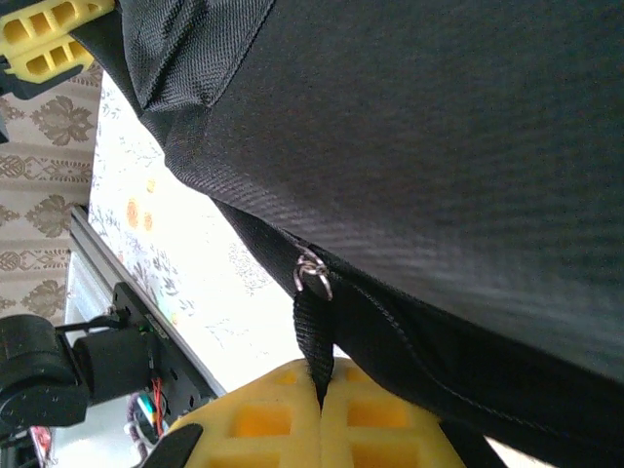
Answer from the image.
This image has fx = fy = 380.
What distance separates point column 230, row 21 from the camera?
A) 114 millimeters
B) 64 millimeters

A

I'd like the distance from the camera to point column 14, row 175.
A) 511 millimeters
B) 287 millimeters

A

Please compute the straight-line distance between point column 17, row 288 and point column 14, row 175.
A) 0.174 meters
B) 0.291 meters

A

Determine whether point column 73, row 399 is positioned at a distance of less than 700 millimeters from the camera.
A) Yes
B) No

A

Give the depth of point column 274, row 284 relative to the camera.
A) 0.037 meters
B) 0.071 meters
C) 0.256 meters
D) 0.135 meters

C

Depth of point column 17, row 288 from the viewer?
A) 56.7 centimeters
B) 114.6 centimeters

A

